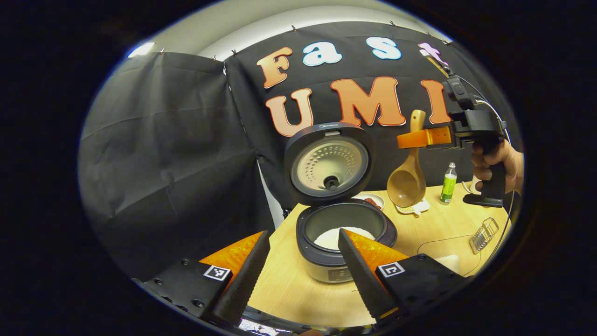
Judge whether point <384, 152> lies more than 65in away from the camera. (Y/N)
N

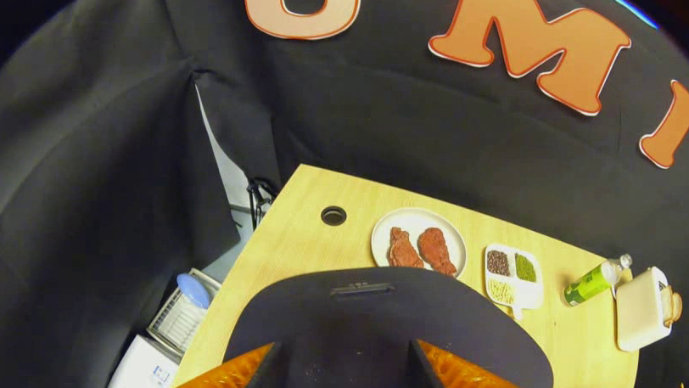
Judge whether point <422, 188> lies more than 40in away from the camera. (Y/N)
N

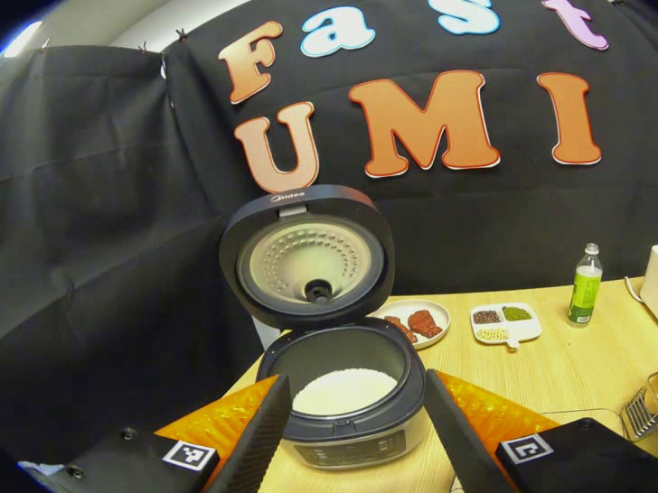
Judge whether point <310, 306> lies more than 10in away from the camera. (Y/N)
Y

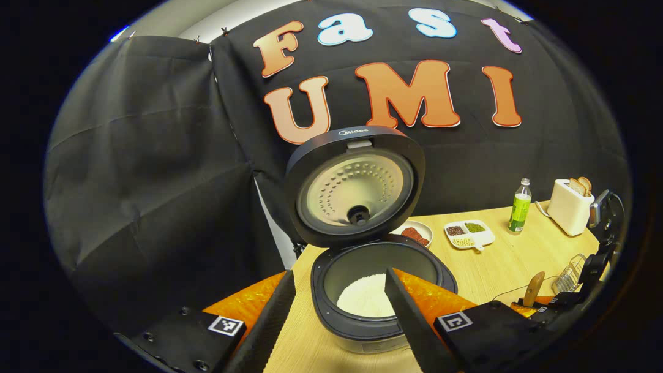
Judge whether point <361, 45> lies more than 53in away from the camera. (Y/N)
N

